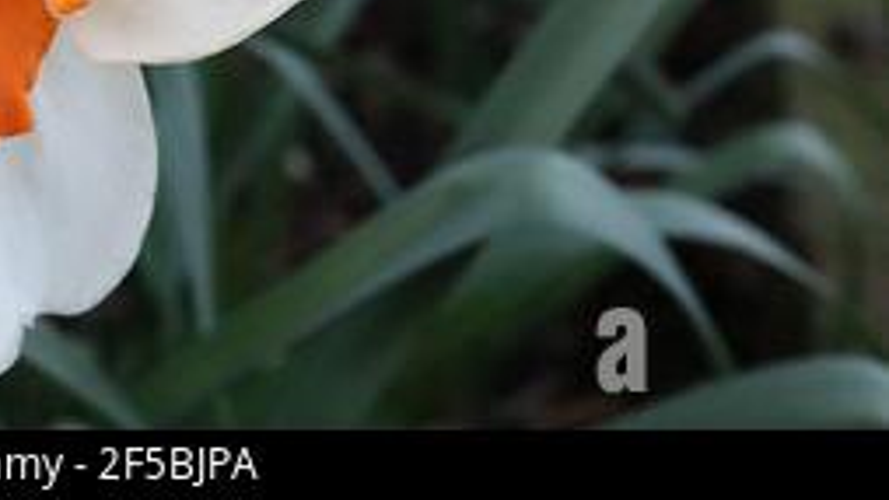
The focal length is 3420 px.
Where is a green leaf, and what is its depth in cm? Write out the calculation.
Pixel: (414, 250)
Edge pixels: (148, 382), (624, 194)
Apparent size = √((624 - 148)² + (382 - 194)²) = 512 px
Physical size ≈ 5.6 cm
Distance = focal length · physical size / apparent size = 3420 · 5.6 / 512 = 37.4 cm
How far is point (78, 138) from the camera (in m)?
0.289
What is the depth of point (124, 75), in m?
0.288
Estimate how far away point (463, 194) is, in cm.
37.0
